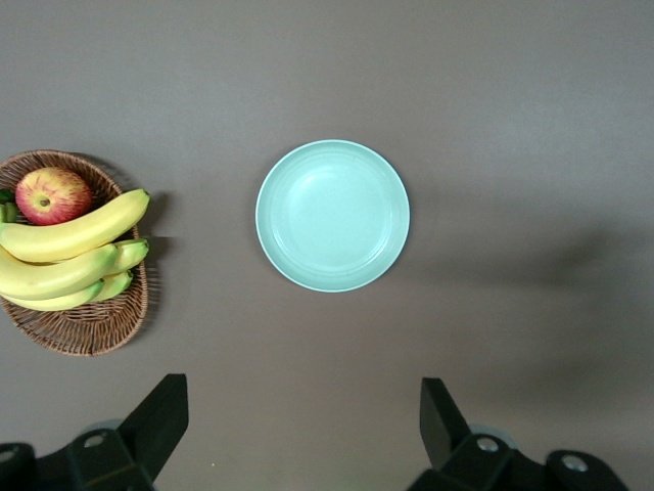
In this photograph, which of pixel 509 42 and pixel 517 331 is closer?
pixel 509 42

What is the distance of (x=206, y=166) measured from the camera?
0.520 m

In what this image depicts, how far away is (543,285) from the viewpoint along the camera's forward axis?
0.559 meters

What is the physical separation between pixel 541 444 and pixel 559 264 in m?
0.294

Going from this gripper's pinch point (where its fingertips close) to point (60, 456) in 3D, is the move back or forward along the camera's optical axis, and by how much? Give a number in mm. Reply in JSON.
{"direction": "back", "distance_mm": 61}

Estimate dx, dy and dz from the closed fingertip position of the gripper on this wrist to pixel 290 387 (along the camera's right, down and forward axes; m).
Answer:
(-0.049, 0.144, 0.431)

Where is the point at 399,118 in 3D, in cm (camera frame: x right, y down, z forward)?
(8.8, -16.9, 50.7)

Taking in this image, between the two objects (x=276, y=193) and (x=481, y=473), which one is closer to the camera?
(x=481, y=473)

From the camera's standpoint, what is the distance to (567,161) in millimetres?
519

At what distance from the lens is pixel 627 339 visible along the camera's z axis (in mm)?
577

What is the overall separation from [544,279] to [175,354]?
1.784 ft

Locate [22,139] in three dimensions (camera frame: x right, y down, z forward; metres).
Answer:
(-0.399, -0.143, 0.510)

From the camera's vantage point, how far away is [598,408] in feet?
1.979

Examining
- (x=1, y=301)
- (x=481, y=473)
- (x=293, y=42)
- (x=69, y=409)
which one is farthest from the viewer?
(x=69, y=409)

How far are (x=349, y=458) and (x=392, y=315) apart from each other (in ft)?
0.821

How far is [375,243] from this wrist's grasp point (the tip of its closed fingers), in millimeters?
386

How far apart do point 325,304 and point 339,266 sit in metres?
0.061

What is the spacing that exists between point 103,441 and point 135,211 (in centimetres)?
41.9

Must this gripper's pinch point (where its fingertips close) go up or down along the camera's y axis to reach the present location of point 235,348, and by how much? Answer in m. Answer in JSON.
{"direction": "down", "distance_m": 0.082}

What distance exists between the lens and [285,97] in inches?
19.72

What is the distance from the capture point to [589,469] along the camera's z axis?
93 millimetres

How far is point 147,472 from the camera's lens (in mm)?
120

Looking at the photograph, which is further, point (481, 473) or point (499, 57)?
point (499, 57)

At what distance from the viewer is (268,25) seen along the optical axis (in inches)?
18.94

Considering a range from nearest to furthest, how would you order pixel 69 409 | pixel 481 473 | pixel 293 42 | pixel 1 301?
1. pixel 481 473
2. pixel 293 42
3. pixel 1 301
4. pixel 69 409

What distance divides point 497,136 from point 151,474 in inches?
20.50

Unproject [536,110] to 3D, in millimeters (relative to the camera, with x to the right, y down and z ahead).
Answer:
(266, -178, 505)
